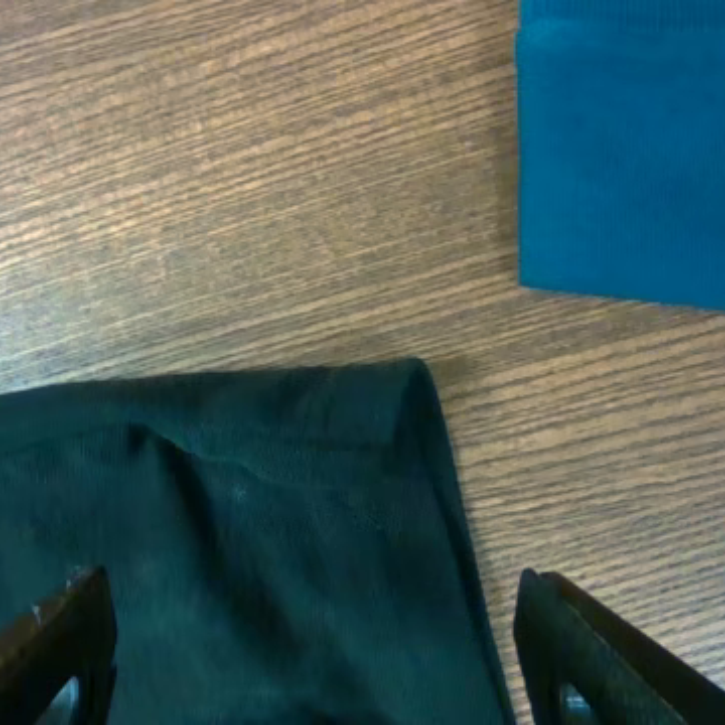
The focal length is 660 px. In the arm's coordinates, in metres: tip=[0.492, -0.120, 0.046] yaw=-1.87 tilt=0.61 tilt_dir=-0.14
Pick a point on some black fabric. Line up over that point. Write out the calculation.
Black fabric: at (252, 486)
Going straight down, the gripper lands at: (356, 556)
Offset right in the image ≈ -0.025 m
Offset up in the image ≈ 0.015 m
Image right, in the arm's axes = (cos(yaw), sin(yaw)) = (cos(-1.87), sin(-1.87)) = (-0.295, -0.956)
Image up, in the arm's axes = (-sin(yaw), cos(yaw)) = (0.956, -0.295)
Move = offset right × image right + offset up × image up = -0.025 × (-0.295, -0.956) + 0.015 × (0.956, -0.295) = (0.022, 0.019) m
Goal = tip + move = (0.492, -0.120) + (0.022, 0.019) = (0.514, -0.101) m
Length of the move = √(0.022² + 0.019²) = 0.029 m
Lined up already (within 0.02 m)? 0.029 ≥ 0.02, so no
